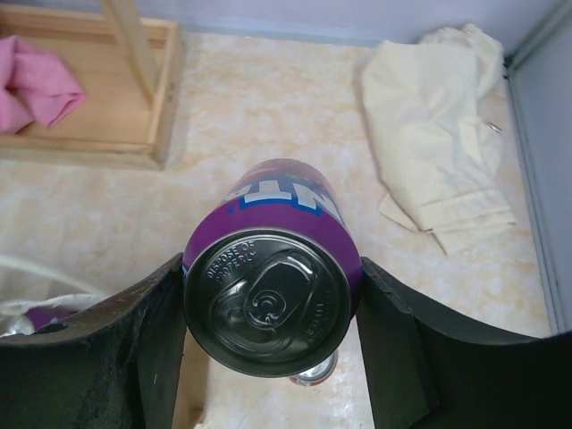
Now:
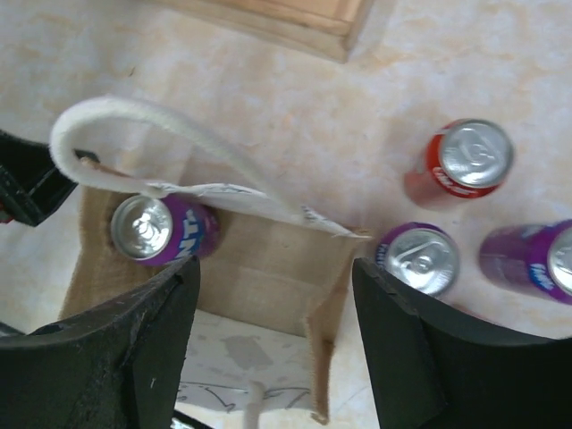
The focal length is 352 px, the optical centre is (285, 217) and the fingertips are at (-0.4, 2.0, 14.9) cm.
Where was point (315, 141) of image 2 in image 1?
[154, 232]
